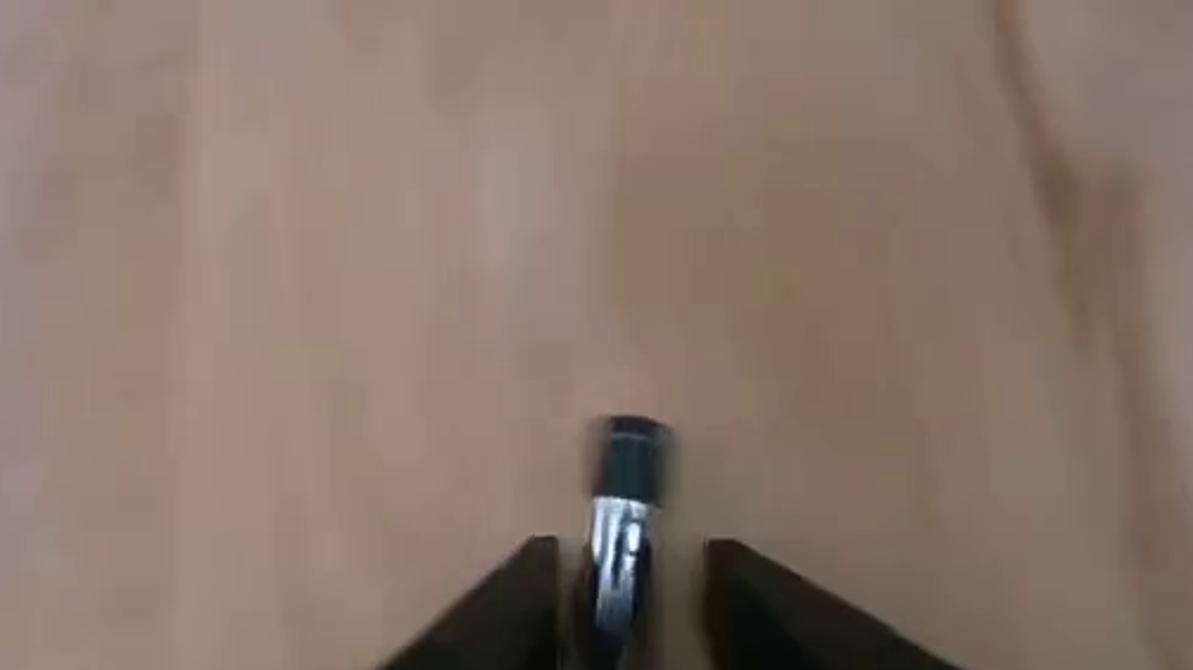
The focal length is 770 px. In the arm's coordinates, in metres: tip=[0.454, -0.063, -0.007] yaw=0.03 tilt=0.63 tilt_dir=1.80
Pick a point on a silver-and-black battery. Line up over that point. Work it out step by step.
Silver-and-black battery: at (607, 640)
Going straight down, the gripper lands at: (650, 571)
Offset right in the picture ≈ -0.006 m
Offset up in the picture ≈ -0.010 m
Picture right, in the arm's axes = (cos(yaw), sin(yaw)) = (cos(0.03), sin(0.03)) = (1.000, 0.030)
Picture up, in the arm's axes = (-sin(yaw), cos(yaw)) = (-0.030, 1.000)
Move = offset right × picture right + offset up × picture up = -0.006 × (1.000, 0.030) + (-0.010) × (-0.030, 1.000) = (-0.006, -0.010) m
New position = tip + move = (0.454, -0.063) + (-0.006, -0.010) = (0.448, -0.073) m
Length of the move = √((-0.006)² + (-0.010)²) = 0.012 m
Lined up already (within 0.02 m)? 0.012 < 0.02, so yes
